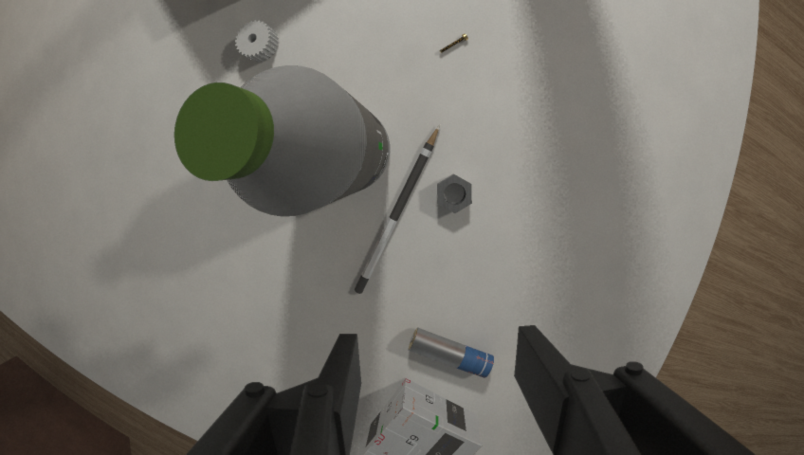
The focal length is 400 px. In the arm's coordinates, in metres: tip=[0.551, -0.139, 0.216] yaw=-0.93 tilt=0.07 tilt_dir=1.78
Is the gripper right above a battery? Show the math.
Battery: at (450, 353)
Spot straight below the gripper: (432, 237)
Offset right in the image ≈ 0.013 m
Offset up in the image ≈ -0.091 m
Image right, in the arm's axes = (cos(yaw), sin(yaw)) = (cos(-0.93), sin(-0.93)) = (0.598, -0.802)
Image up, in the arm's axes = (-sin(yaw), cos(yaw)) = (0.802, 0.598)
Move = offset right * image right + offset up * image up = 0.013 * (0.598, -0.802) + (-0.091) * (0.802, 0.598) = (-0.065, -0.065) m
Goal = tip + move = (0.551, -0.139) + (-0.065, -0.065) = (0.486, -0.204) m
Distance to move = sqrt((-0.065)^2 + (-0.065)^2) = 0.092 m
Lined up (within 0.02 m)? 0.092 >= 0.02, so no
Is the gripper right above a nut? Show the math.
Nut: at (463, 202)
Spot straight below the gripper: (432, 237)
Offset right in the image ≈ 0.024 m
Offset up in the image ≈ 0.030 m
Image right, in the arm's axes = (cos(yaw), sin(yaw)) = (cos(-0.93), sin(-0.93)) = (0.598, -0.802)
Image up, in the arm's axes = (-sin(yaw), cos(yaw)) = (0.802, 0.598)
Move = offset right * image right + offset up * image up = 0.024 * (0.598, -0.802) + 0.030 * (0.802, 0.598) = (0.038, -0.001) m
Goal = tip + move = (0.551, -0.139) + (0.038, -0.001) = (0.589, -0.140) m
Distance to move = sqrt(0.038^2 + (-0.001)^2) = 0.038 m
Lined up (within 0.02 m)? 0.038 >= 0.02, so no
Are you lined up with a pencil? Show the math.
Pencil: at (396, 211)
Spot straight below the gripper: (432, 237)
Offset right in the image ≈ -0.027 m
Offset up in the image ≈ 0.023 m
Image right, in the arm's axes = (cos(yaw), sin(yaw)) = (cos(-0.93), sin(-0.93)) = (0.598, -0.802)
Image up, in the arm's axes = (-sin(yaw), cos(yaw)) = (0.802, 0.598)
Move = offset right * image right + offset up * image up = -0.027 * (0.598, -0.802) + 0.023 * (0.802, 0.598) = (0.002, 0.035) m
Goal = tip + move = (0.551, -0.139) + (0.002, 0.035) = (0.553, -0.104) m
Distance to move = sqrt(0.002^2 + 0.035^2) = 0.035 m
Lined up (within 0.02 m)? 0.035 >= 0.02, so no
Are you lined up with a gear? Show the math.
Gear: at (257, 41)
Spot straight below the gripper: (432, 237)
Offset right in the image ≈ -0.132 m
Offset up in the image ≈ 0.164 m
Image right, in the arm's axes = (cos(yaw), sin(yaw)) = (cos(-0.93), sin(-0.93)) = (0.598, -0.802)
Image up, in the arm's axes = (-sin(yaw), cos(yaw)) = (0.802, 0.598)
Move = offset right * image right + offset up * image up = -0.132 * (0.598, -0.802) + 0.164 * (0.802, 0.598) = (0.053, 0.204) m
Goal = tip + move = (0.551, -0.139) + (0.053, 0.204) = (0.604, 0.065) m
Distance to move = sqrt(0.053^2 + 0.204^2) = 0.211 m
Lined up (within 0.02 m)? 0.211 >= 0.02, so no
